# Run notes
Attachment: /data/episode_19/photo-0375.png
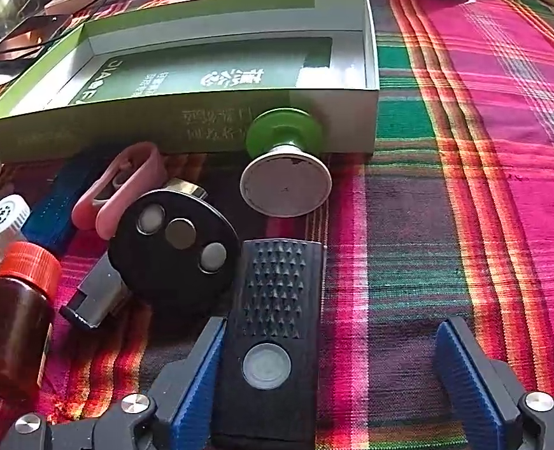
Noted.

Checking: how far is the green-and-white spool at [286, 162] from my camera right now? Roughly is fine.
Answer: 14 centimeters
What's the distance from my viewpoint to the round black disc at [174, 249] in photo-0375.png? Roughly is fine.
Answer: 13 centimeters
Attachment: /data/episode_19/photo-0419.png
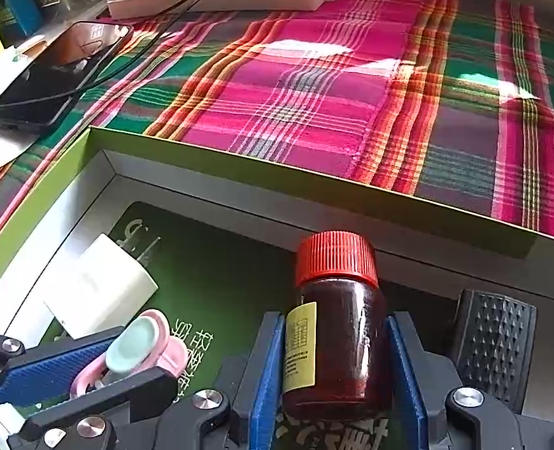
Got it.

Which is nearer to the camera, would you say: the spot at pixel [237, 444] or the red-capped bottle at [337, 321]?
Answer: the spot at pixel [237, 444]
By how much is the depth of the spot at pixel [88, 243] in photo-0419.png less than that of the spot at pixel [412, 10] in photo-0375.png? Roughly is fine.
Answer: 13 centimeters
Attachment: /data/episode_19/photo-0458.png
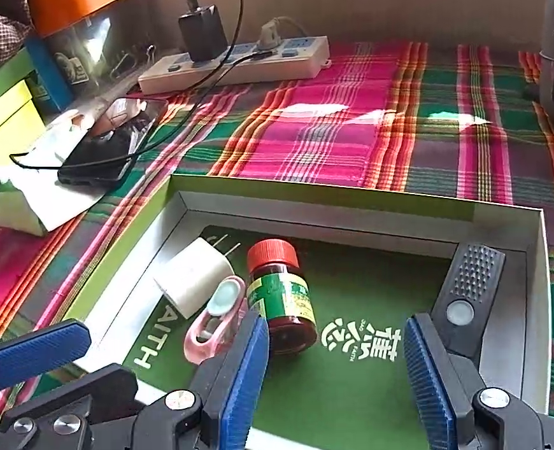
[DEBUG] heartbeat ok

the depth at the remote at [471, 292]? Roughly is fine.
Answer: 16 centimeters
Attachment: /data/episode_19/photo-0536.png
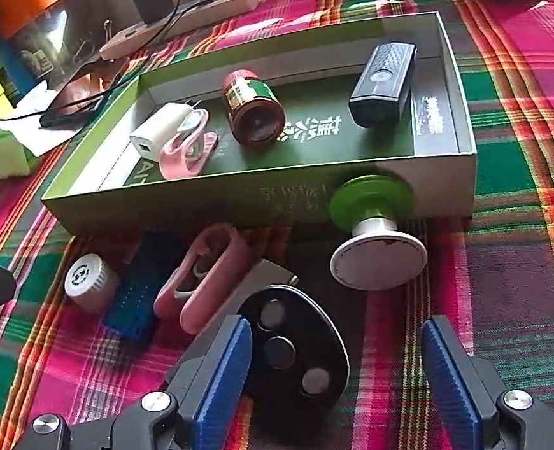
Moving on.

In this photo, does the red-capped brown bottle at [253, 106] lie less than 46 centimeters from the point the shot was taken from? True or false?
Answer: true
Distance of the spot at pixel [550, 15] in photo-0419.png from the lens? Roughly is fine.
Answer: 27 centimeters
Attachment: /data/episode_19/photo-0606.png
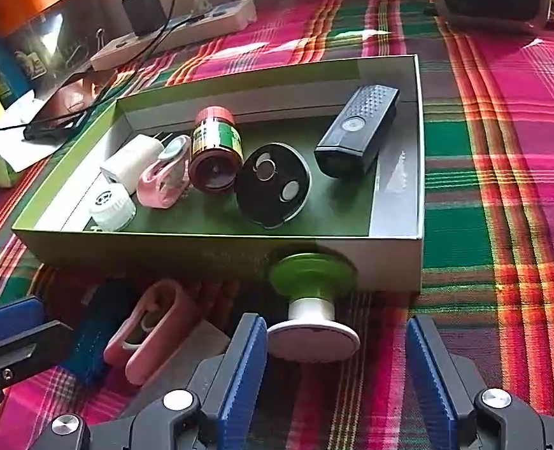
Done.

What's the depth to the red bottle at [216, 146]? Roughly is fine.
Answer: 21 centimeters
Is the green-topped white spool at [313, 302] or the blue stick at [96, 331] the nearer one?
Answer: the green-topped white spool
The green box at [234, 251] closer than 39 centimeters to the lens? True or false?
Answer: true
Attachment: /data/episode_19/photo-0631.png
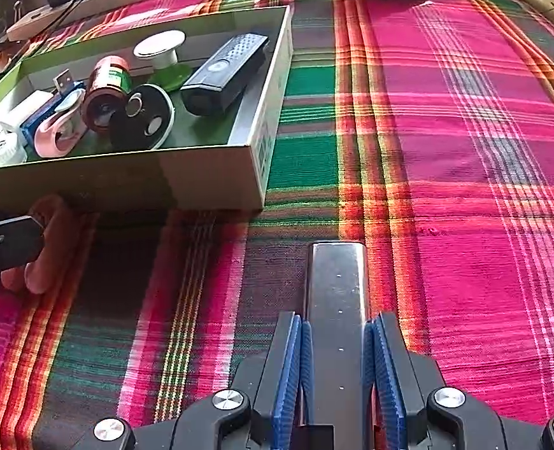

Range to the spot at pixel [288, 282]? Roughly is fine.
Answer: 14 centimeters
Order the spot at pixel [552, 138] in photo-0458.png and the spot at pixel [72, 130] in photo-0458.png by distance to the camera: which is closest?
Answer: the spot at pixel [552, 138] in photo-0458.png
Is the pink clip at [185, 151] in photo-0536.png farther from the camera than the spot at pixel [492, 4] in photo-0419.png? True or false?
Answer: false
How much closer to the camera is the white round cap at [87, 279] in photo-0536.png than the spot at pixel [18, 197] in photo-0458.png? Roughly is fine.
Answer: 12 centimeters
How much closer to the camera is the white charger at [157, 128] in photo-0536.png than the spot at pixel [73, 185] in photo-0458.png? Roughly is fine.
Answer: 10 centimeters
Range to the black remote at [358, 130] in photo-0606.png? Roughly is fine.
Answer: 20 centimeters
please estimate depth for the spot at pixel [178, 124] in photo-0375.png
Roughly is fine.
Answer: 18 centimeters
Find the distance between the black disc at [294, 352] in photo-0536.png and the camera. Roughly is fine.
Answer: 12 centimeters
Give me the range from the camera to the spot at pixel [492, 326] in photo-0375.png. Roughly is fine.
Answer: 12 centimeters
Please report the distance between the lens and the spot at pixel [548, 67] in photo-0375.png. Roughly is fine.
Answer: 23 centimeters
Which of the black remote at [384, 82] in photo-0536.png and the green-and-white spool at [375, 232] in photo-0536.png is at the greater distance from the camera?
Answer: the black remote
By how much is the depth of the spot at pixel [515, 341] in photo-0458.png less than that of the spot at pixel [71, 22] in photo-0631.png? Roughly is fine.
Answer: 28 centimeters
